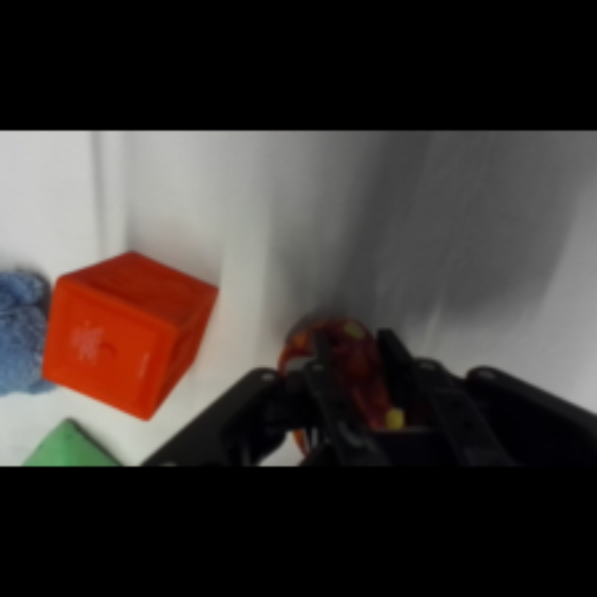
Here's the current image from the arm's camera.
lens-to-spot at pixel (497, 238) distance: 15.3 cm
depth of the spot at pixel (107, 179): 16.9 cm
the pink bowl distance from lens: no pink bowl visible
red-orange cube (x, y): (126, 334)
